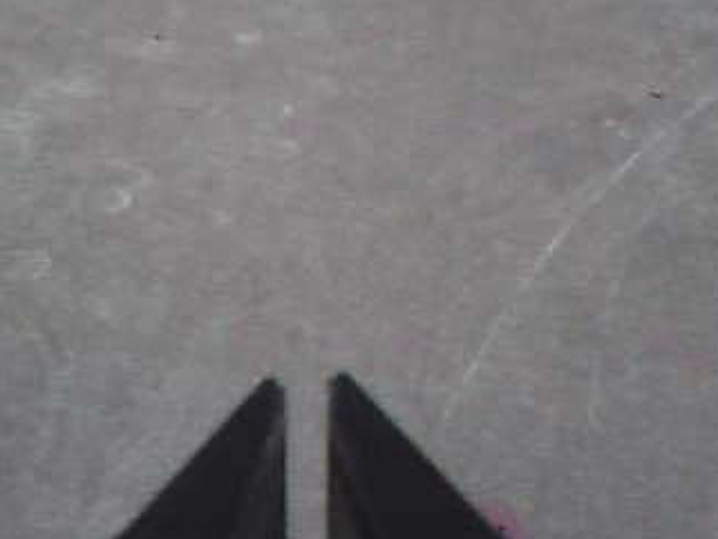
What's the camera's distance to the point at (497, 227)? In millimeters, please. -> ~365 millimeters.
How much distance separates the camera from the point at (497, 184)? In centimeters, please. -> ~38.6 centimeters.
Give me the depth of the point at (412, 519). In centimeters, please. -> ~9.0 centimeters.
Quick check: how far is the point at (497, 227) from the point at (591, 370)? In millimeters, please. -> ~71 millimeters.
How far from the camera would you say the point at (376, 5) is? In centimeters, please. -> ~50.0 centimeters.
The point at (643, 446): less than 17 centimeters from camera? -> No.
